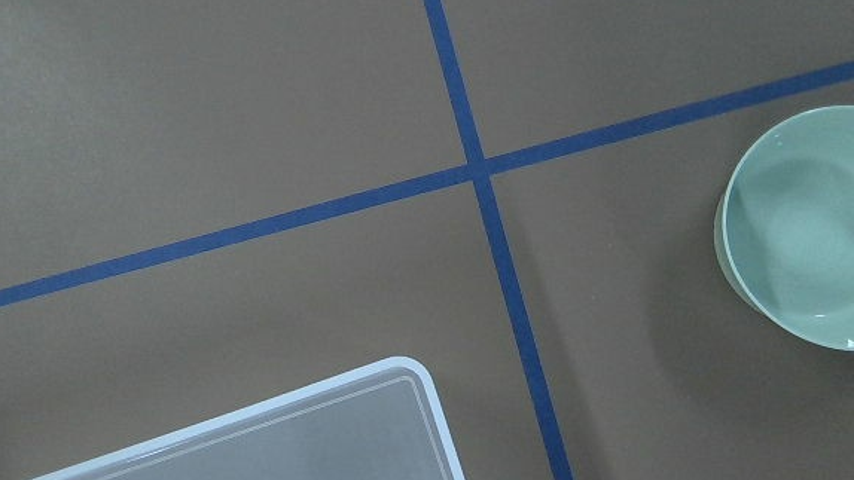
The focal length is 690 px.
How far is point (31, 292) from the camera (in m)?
0.410
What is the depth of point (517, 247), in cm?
38.6
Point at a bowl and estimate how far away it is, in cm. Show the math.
Location: (786, 207)
Edge pixels: (784, 122), (784, 327)
Span in the image = 327 - 122 = 205 px
Actual span ≈ 10.8 cm
Depth = focal length · actual span / span in the image = 690 · 10.8 / 205 = 36.4 cm
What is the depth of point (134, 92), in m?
0.415
